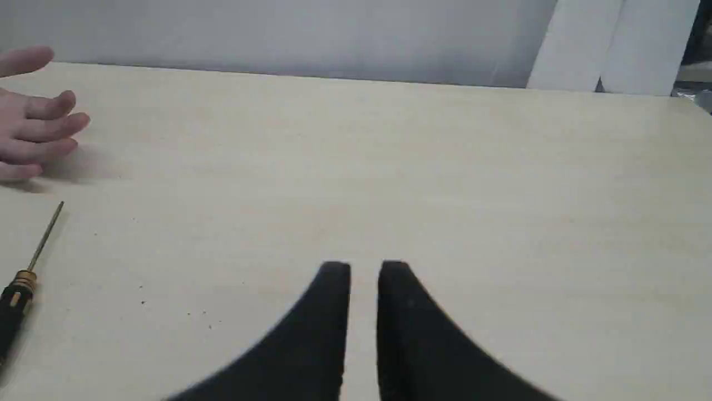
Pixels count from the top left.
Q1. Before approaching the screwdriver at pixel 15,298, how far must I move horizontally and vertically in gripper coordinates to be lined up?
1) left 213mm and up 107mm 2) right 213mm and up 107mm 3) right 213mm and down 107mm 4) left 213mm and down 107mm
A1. 4

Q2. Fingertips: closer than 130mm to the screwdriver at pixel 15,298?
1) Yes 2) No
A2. 2

